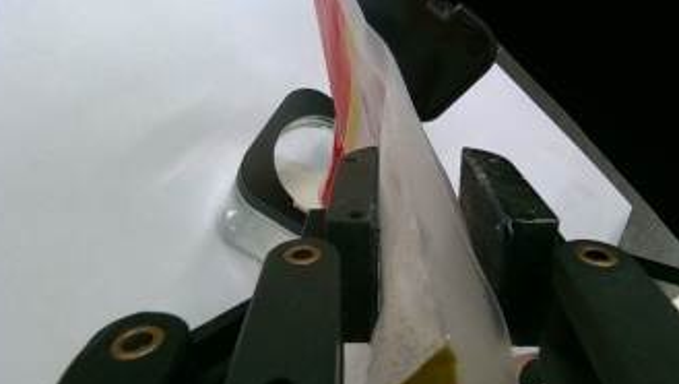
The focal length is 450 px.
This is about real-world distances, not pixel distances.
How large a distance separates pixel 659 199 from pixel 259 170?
4.288 feet

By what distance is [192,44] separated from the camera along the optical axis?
0.322 meters

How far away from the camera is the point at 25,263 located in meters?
0.239

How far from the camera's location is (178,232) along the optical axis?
0.271m

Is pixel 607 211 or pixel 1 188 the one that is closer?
pixel 1 188

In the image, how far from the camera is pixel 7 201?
0.246m

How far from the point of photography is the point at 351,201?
8.6 cm

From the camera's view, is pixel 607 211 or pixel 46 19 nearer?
pixel 46 19

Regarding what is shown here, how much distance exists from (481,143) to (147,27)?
279 millimetres

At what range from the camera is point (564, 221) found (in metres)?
0.397

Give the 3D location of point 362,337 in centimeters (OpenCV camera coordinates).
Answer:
(0.4, 2.7, 8.3)

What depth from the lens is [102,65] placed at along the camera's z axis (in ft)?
0.957

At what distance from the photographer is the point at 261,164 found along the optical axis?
0.216m

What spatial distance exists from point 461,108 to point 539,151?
3.65 inches

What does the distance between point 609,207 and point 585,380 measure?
0.431 metres

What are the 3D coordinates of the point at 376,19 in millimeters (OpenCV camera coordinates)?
(18, -81, 206)

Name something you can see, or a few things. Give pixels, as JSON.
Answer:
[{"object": "packet", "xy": [403, 221]}, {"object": "jar", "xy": [283, 164]}]

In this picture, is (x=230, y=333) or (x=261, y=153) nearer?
(x=230, y=333)
